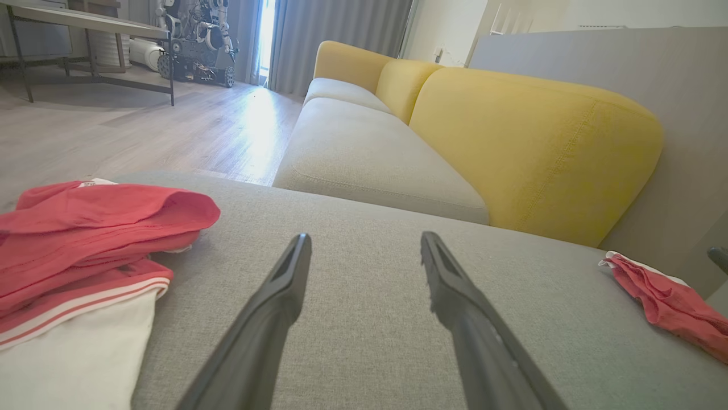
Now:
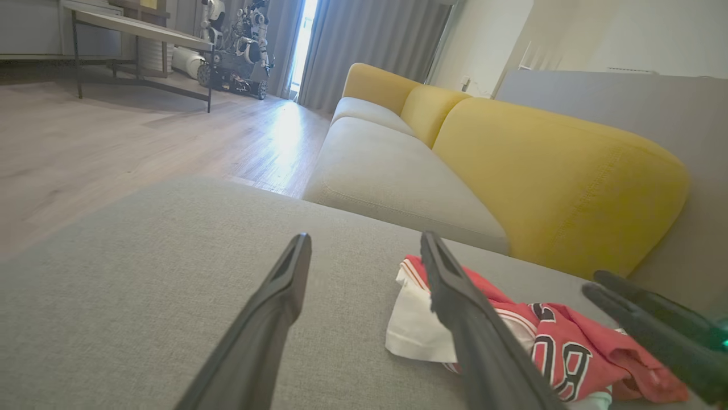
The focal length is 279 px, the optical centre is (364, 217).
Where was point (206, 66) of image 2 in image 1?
[165, 56]
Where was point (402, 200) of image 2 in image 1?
[376, 178]
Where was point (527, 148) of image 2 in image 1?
[501, 114]
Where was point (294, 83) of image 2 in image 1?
[262, 67]
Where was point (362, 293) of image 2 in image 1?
[328, 278]
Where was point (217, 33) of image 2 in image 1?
[174, 20]
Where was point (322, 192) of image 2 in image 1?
[292, 177]
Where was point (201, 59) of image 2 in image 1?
[160, 49]
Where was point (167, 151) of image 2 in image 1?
[130, 149]
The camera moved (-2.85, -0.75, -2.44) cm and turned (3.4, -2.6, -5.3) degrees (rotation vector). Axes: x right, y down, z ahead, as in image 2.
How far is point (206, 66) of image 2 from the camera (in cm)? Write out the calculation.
Match in image 1: (165, 56)
Lens distortion: too large to triangulate
Estimated depth ≈ 272.6 cm
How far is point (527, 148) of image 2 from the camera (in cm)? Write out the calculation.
Match in image 1: (501, 114)
Lens distortion: small
With the camera's turn undone = (501, 114) rotated by (-3.4, 2.6, 5.3) degrees = (523, 144)
Disparity in x = 523 - 527 = -4 px, too small to triangulate
Estimated depth ≈ 85.2 cm
